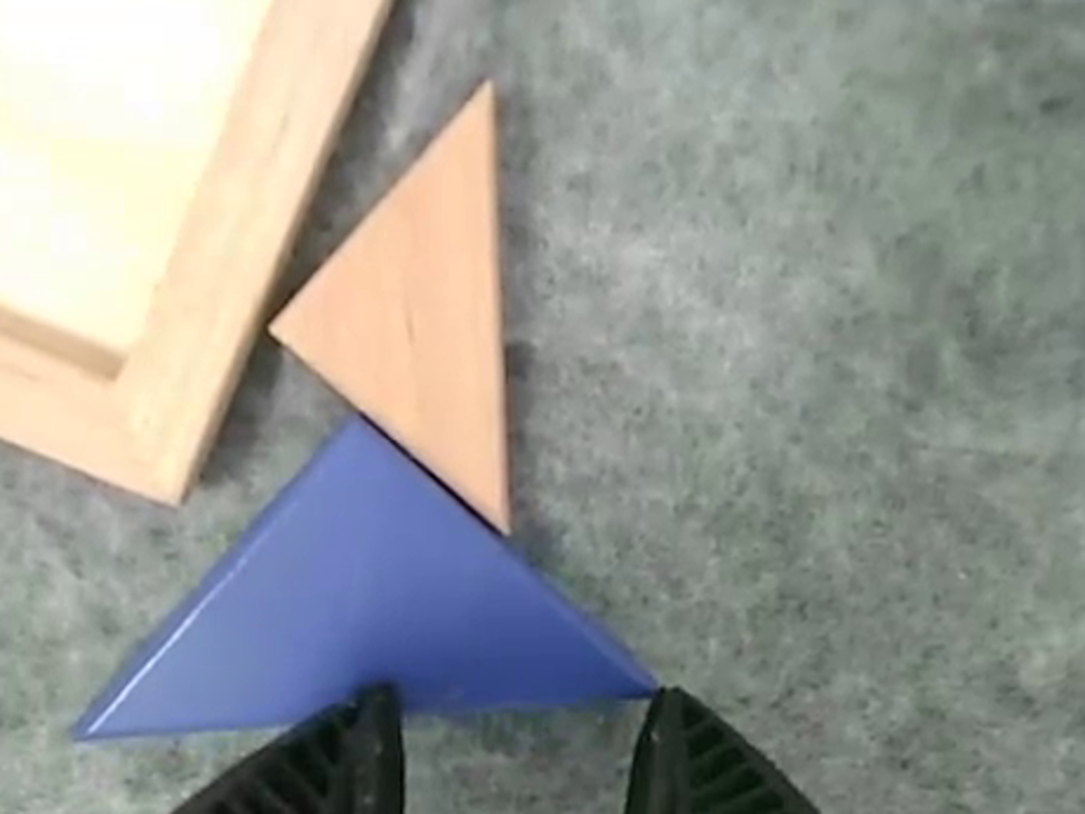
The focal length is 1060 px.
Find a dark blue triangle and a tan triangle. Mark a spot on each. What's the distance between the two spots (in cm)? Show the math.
Dark blue triangle: at (380, 615), depth ≈ 11.5 cm
Tan triangle: at (417, 318), depth ≈ 11.2 cm
Gap in the image plane ≈ 3.2 cm
Depth gap = 11.5 - 11.2 = 0.3 cm
Distance = √(gap in the image plane² + depth gap²) = √(3.2² + 0.3²) = 3.2 cm
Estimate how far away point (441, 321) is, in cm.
11.2
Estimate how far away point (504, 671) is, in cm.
12.0
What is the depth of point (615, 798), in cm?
13.2
